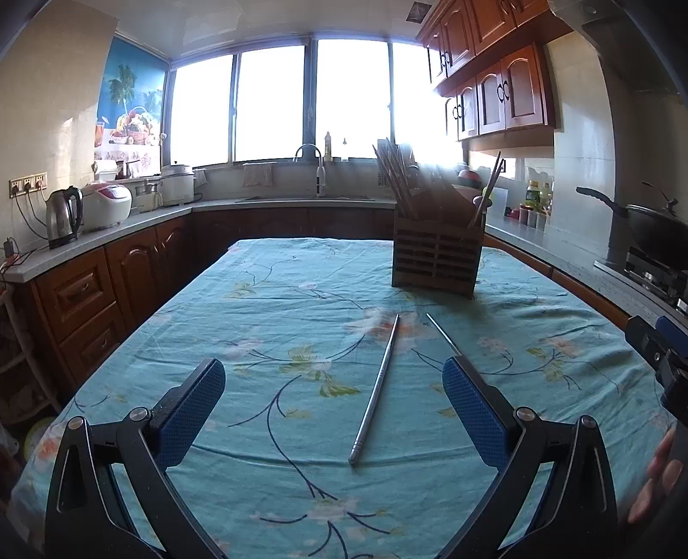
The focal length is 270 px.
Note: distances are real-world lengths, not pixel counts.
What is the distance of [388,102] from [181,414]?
7.563 ft

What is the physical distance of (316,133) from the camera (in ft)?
6.117

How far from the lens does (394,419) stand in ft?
0.603

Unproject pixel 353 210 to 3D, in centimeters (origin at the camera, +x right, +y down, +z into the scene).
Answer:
(11.7, -37.9, 137.4)

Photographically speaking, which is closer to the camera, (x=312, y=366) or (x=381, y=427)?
(x=381, y=427)

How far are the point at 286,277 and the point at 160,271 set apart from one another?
1005 millimetres

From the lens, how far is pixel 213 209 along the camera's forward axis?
1.372 metres

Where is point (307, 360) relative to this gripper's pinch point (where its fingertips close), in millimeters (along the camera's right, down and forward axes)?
(-23, 42, 123)

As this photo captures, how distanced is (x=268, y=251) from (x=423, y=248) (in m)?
0.372

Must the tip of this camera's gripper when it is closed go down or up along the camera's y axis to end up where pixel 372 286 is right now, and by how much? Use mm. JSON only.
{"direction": "up", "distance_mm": 29}

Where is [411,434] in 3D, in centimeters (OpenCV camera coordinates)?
(6.0, 11.4, 16.8)

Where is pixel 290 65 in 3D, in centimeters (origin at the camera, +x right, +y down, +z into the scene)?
(-33.5, -180.7, 164.4)

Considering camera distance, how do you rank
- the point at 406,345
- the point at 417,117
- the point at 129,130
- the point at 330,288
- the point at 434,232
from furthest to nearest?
the point at 417,117 > the point at 129,130 > the point at 330,288 > the point at 434,232 > the point at 406,345

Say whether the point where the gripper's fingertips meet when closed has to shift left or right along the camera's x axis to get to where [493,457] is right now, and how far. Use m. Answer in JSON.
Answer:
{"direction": "right", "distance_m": 0.050}

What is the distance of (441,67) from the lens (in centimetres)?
124.5

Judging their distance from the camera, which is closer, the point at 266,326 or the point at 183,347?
the point at 183,347

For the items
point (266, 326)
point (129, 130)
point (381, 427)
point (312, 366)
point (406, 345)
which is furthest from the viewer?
point (129, 130)

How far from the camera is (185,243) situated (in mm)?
1345

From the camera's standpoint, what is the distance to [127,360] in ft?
0.722

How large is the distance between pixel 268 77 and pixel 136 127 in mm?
1154

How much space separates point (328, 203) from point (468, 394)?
4.427 ft

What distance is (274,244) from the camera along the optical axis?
0.667 m

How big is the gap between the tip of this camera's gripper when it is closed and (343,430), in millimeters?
88

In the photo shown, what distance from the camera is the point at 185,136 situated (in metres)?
1.838

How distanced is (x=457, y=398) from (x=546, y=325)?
0.339 m

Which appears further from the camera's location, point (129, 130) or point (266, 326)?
point (129, 130)

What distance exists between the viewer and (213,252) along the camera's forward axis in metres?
1.466
